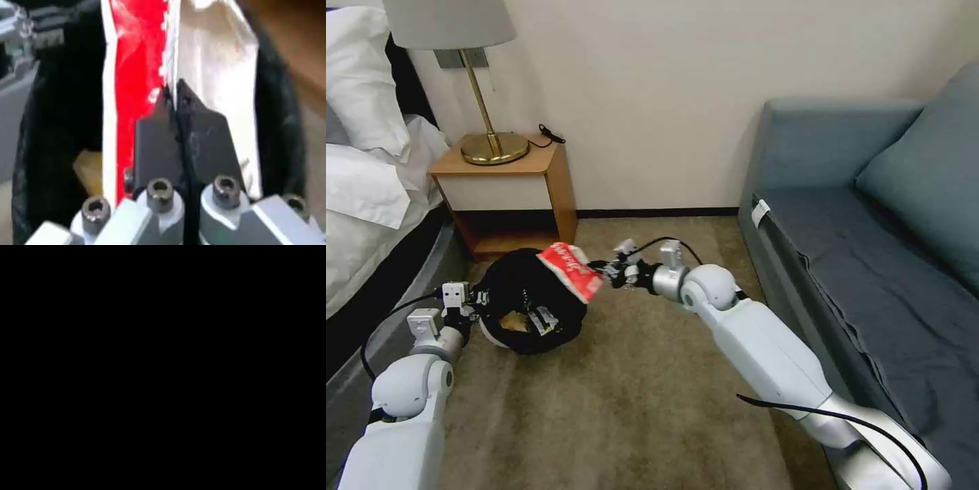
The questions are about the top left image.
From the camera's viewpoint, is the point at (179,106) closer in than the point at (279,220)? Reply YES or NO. NO.
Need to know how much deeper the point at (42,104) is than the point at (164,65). Approximately 176 millimetres.
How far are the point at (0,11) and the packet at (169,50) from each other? Approximately 195 millimetres.
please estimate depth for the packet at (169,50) Approximately 141 millimetres.
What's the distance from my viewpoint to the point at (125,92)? Approximately 140 millimetres.
